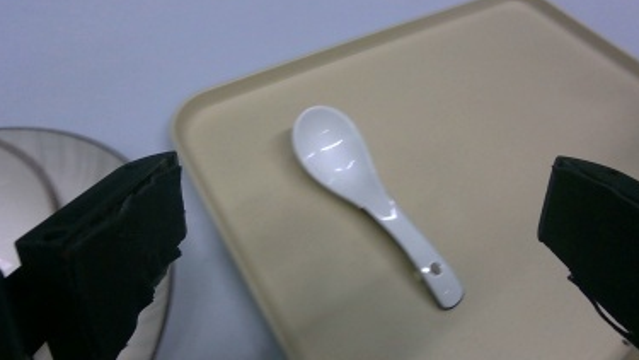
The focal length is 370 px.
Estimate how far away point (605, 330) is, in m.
0.196
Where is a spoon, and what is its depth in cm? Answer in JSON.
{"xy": [331, 147], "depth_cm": 22.6}
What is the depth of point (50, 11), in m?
0.295
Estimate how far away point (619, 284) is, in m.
0.069
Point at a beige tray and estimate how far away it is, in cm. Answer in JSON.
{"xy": [486, 89], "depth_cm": 29.8}
